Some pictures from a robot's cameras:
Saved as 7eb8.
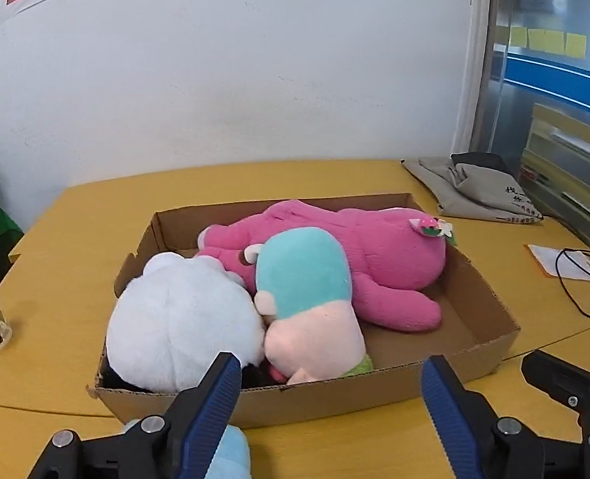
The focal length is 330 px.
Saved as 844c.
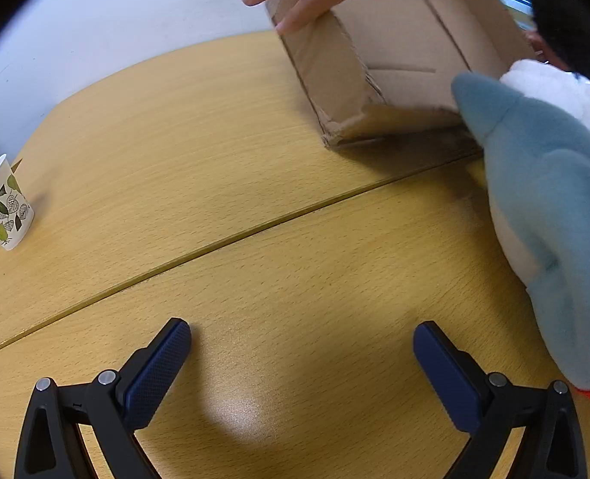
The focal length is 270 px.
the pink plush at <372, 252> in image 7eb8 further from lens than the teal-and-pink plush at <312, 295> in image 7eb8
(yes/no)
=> Yes.
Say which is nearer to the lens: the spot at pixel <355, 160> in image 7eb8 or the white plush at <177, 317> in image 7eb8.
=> Of the white plush at <177, 317> in image 7eb8 and the spot at pixel <355, 160> in image 7eb8, the one nearer the lens is the white plush at <177, 317> in image 7eb8.
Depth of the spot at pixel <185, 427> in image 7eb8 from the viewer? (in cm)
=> The range from the camera to the spot at pixel <185, 427> in image 7eb8 is 7.4 centimeters.
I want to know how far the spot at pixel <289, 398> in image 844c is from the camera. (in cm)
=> The depth of the spot at pixel <289, 398> in image 844c is 9.7 centimeters.
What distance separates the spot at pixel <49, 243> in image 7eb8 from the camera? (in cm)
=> The z-distance from the camera to the spot at pixel <49, 243> in image 7eb8 is 59.3 centimeters.
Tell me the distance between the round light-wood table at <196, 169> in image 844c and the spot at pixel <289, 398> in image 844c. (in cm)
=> Measured point to point, the round light-wood table at <196, 169> in image 844c and the spot at pixel <289, 398> in image 844c are 16.3 centimeters apart.
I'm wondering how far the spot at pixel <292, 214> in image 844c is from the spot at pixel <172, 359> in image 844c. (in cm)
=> Taking depth into account, the spot at pixel <172, 359> in image 844c and the spot at pixel <292, 214> in image 844c are 10.2 centimeters apart.
